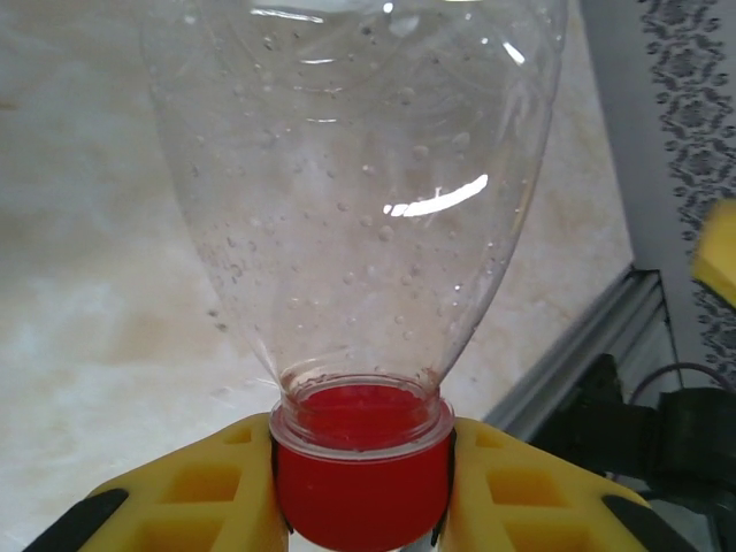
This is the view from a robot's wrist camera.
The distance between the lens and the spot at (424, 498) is 72 mm.
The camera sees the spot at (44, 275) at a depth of 173 mm.
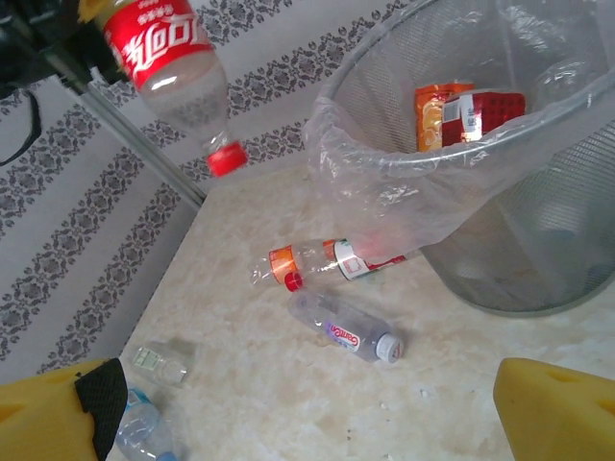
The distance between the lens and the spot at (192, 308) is 770 mm.
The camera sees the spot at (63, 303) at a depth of 791 mm.
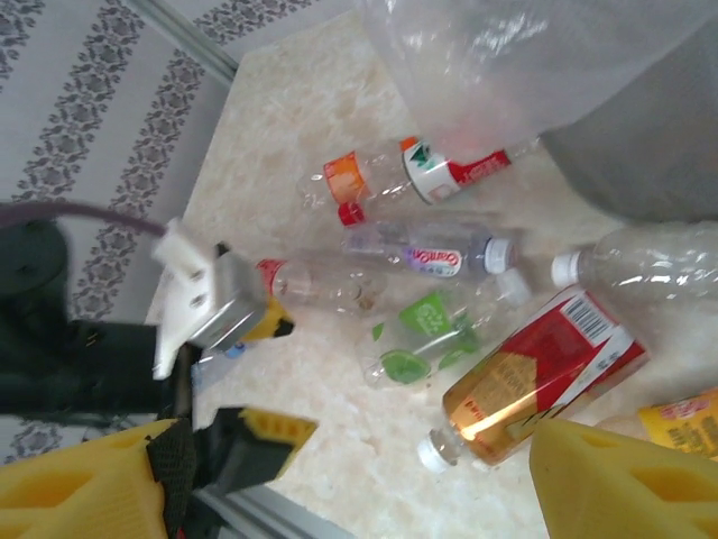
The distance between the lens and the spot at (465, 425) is 321 mm.
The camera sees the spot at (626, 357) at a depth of 281 mm.
